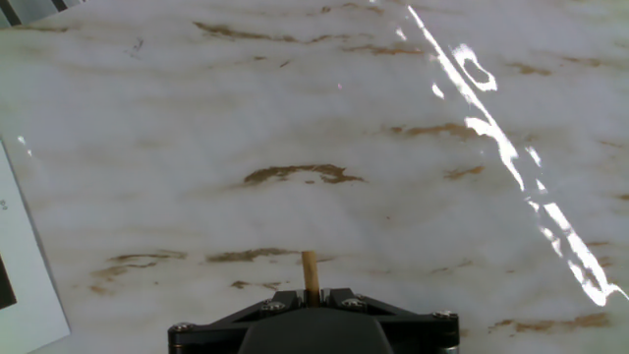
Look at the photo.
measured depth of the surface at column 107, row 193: 36.3 cm.
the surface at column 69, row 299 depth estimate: 33.9 cm.
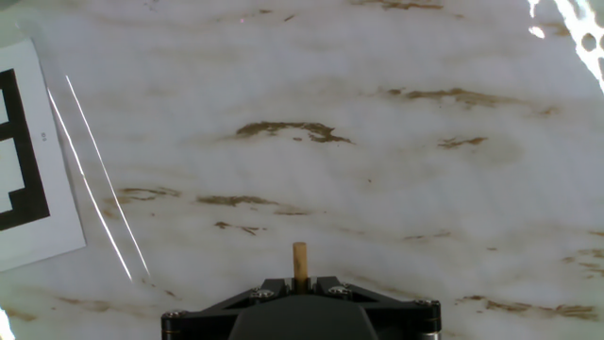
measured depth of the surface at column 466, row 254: 39.8 cm.
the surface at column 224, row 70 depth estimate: 41.5 cm.
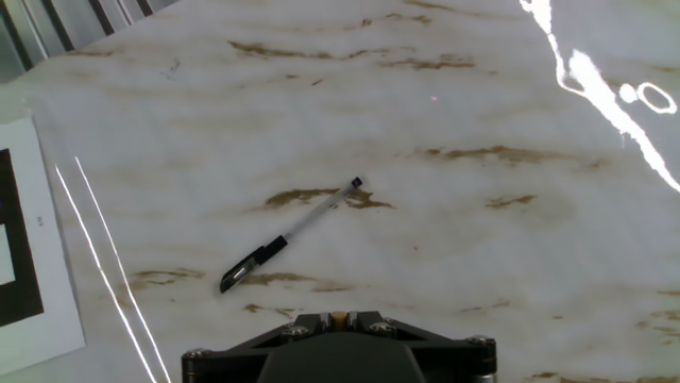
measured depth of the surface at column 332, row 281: 40.5 cm.
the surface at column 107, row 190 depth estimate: 41.8 cm.
